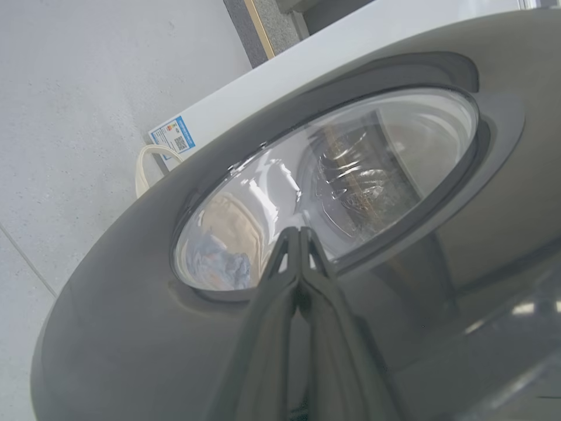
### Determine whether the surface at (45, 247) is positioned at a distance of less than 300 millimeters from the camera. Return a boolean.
false

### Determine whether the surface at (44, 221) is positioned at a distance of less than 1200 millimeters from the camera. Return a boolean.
true

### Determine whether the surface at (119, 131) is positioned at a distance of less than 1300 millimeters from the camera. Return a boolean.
true

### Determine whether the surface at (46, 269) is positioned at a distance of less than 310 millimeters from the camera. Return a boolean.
false

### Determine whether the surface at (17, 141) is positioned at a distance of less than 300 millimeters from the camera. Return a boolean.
false

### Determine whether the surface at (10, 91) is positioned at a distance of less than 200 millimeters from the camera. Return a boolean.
false

